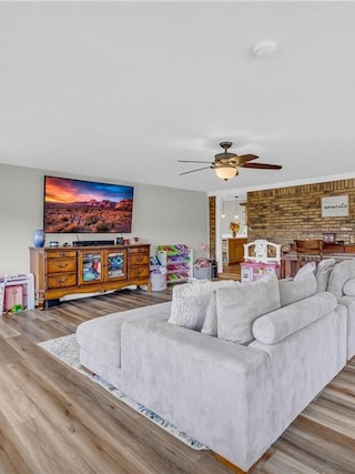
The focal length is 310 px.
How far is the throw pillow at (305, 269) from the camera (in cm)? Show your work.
Edge pixels: (294, 276), (315, 270)
True span ≈ 21.7 cm
Span in pixels = √((315 - 294)² + (276 - 270)²) = 22 px
Distance from the camera = focal length × true span / span in pixels = 310 × 21.7 / 22 = 305.8 cm
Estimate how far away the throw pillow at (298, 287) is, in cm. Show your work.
Edge pixels: (280, 294), (317, 283)
True span ≈ 30.3 cm
Span in pixels = √((317 - 280)² + (294 - 283)²) = 39 px
Distance from the camera = focal length × true span / span in pixels = 310 × 30.3 / 39 = 240.8 cm
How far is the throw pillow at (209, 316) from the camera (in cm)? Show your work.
Edge pixels: (212, 292), (212, 336)
True span ≈ 27.7 cm
Span in pixels = 336 - 292 = 44 px
Distance from the camera = focal length × true span / span in pixels = 310 × 27.7 / 44 = 195.2 cm
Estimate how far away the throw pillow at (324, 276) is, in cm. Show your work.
Edge pixels: (329, 258), (318, 291)
True span ≈ 35.4 cm
Span in pixels = √((329 - 318)² + (291 - 258)²) = 35 px
Distance from the camera = focal length × true span / span in pixels = 310 × 35.4 / 35 = 313.5 cm
